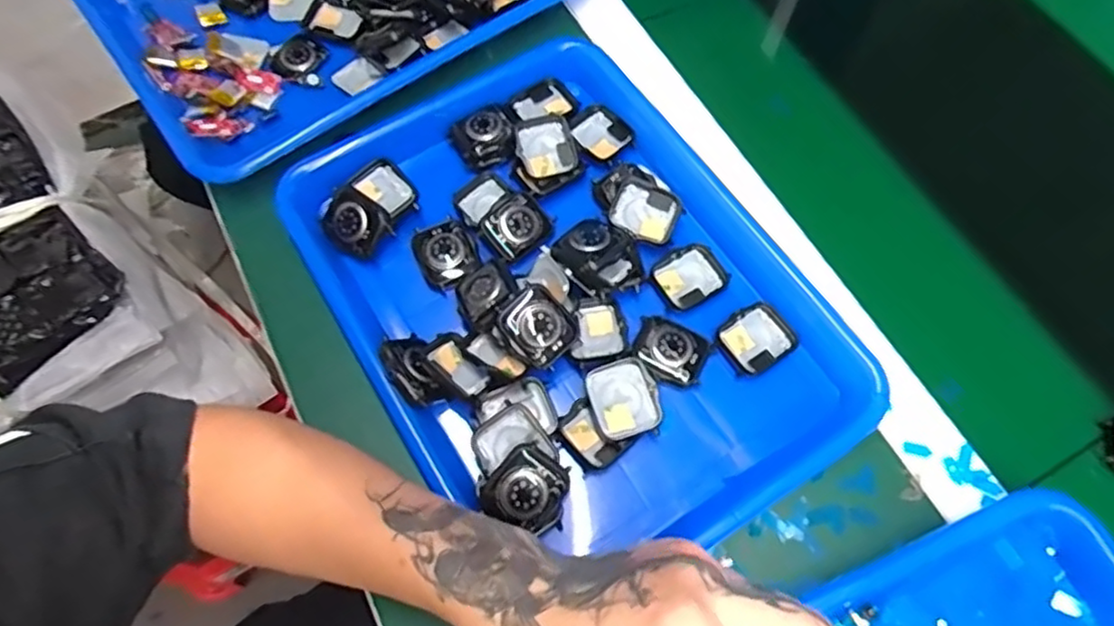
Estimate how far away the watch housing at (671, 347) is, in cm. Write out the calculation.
Edge pixels: (636, 337), (702, 367)
Real span ≈ 4.4 cm
Span in pixels = √((702 - 636)² + (367 - 337)²) = 72 px
Focal length ≈ 660 px
Depth = focal length · real span / span in pixels = 660 · 4.4 / 72 = 40.3 cm
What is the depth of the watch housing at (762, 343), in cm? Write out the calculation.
Edge pixels: (728, 358), (781, 318)
Real span ≈ 4.1 cm
Span in pixels = √((781 - 728)² + (358 - 318)²) = 66 px
Depth = focal length · real span / span in pixels = 660 · 4.1 / 66 = 41.0 cm
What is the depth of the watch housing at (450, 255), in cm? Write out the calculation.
Edge pixels: (431, 226), (457, 282)
Real span ≈ 4.1 cm
Span in pixels = √((457 - 431)² + (282 - 226)²) = 62 px
Depth = focal length · real span / span in pixels = 660 · 4.1 / 62 = 43.6 cm
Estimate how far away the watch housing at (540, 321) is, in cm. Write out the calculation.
Edge pixels: (508, 300), (563, 354)
Real span ≈ 4.4 cm
Span in pixels = √((563 - 508)² + (354 - 300)²) = 77 px
Depth = focal length · real span / span in pixels = 660 · 4.4 / 77 = 37.7 cm
